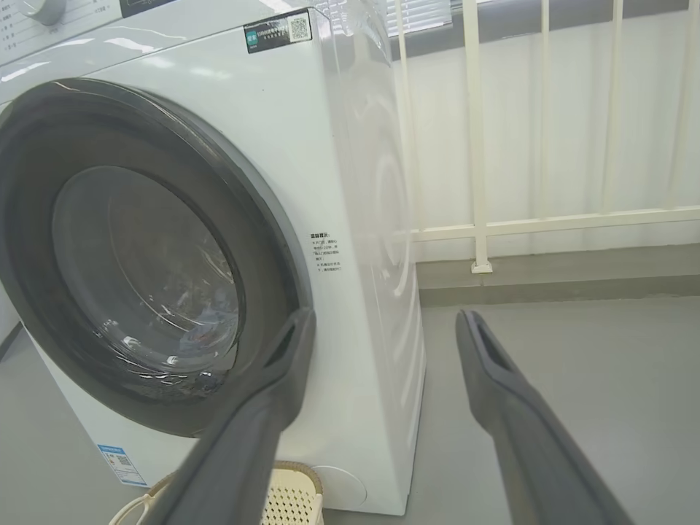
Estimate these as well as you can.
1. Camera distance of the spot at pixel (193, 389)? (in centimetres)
52.5
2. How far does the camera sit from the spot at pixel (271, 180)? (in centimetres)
39.5
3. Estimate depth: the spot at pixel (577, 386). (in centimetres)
75.4
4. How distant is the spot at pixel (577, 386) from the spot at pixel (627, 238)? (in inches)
29.3
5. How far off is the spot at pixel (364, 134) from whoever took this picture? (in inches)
17.5
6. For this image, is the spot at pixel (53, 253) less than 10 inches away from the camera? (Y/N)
N
